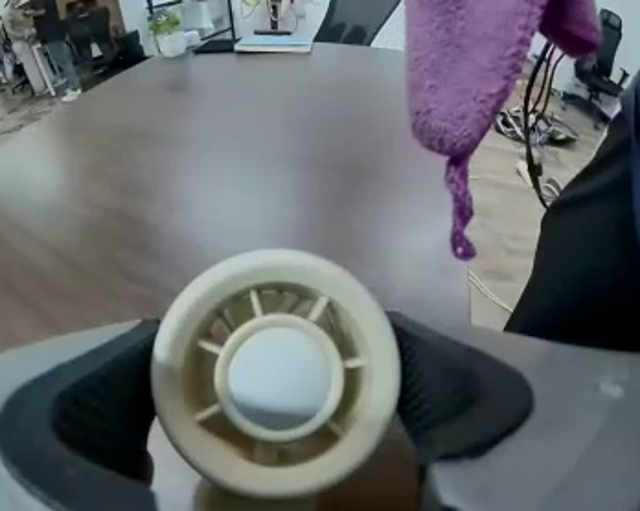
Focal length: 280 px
Q: For the point at (425, 359) and the point at (315, 120), which is farther from the camera?
A: The point at (315, 120).
Q: How far does the camera sit from the point at (403, 271)? No need to be exact.
A: Approx. 24 cm.
Q: Estimate how far from the lens the point at (159, 269) is. No need to be exact.
A: Approx. 22 cm.
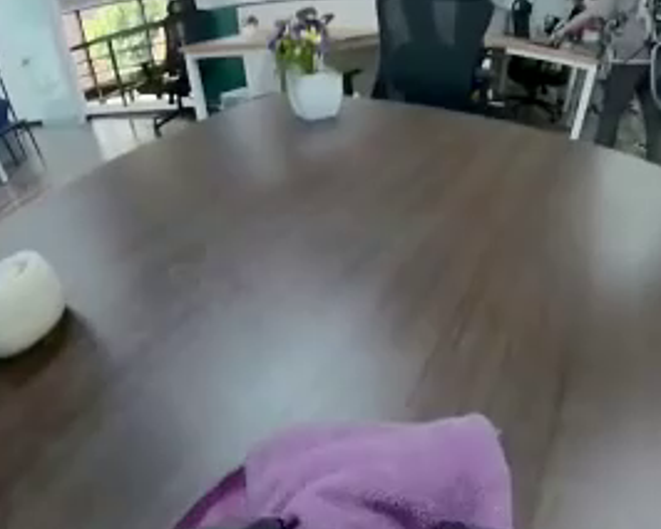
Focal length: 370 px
Q: For the point at (272, 83) and the point at (639, 162), which is farther from the camera?
A: The point at (272, 83).
Q: How far does the camera sit from the point at (319, 135)? No need to be exact.
A: Approx. 50 cm.
Q: Estimate how far from the lens the point at (426, 321) is. No need to be exact.
A: Approx. 21 cm.
